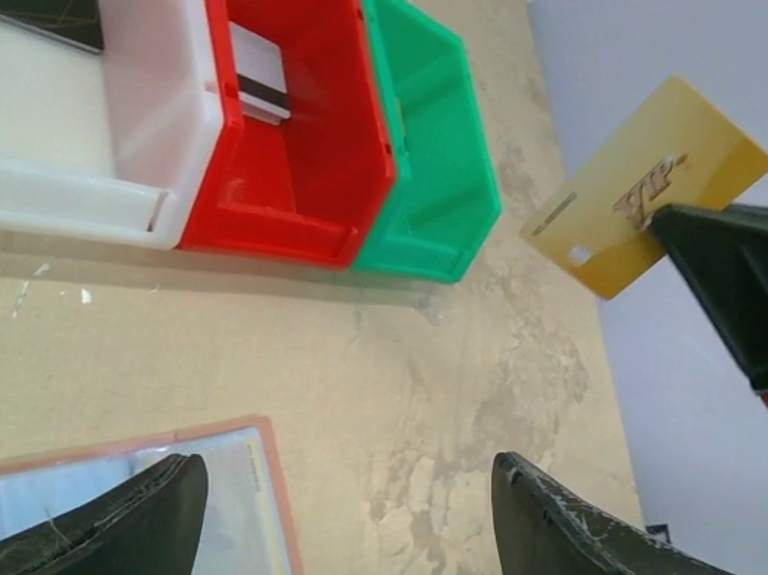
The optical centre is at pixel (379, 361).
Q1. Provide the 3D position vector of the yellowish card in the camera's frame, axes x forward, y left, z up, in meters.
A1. 0.240, -0.113, 0.077

